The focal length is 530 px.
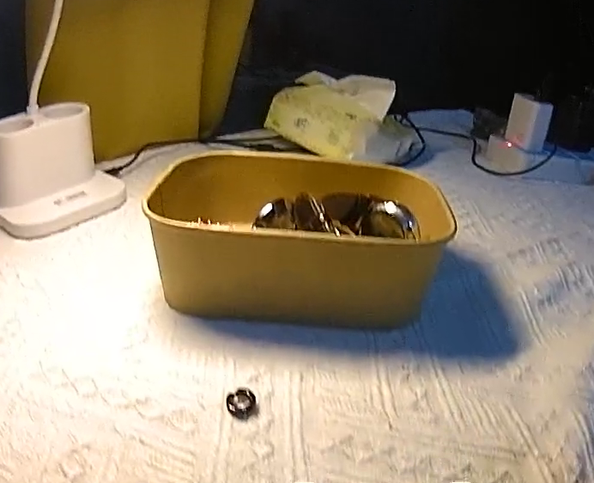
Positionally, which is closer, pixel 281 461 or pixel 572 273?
pixel 281 461

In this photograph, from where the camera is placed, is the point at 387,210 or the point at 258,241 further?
the point at 387,210

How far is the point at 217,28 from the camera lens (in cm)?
49.7

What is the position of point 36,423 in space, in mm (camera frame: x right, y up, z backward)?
(-116, -71, -200)

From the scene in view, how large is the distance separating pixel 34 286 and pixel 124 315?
0.07 m

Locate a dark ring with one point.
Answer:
(243,402)

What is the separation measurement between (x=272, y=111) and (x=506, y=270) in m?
0.29

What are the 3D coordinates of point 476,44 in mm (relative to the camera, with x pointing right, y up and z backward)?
(279, 340, -804)

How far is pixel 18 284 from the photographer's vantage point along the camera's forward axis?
0.30 meters

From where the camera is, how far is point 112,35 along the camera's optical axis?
0.43 meters

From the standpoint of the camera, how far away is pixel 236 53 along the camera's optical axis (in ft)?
1.75

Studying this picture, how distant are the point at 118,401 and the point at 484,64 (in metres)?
0.81

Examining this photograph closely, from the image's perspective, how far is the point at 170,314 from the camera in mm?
277

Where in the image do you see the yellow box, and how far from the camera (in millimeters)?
(294, 280), 258 millimeters

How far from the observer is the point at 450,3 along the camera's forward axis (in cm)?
75.3

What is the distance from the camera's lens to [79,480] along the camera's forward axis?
0.575 ft

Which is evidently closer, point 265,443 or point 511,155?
point 265,443

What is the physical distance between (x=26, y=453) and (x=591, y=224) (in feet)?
1.55

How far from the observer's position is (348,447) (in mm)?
201
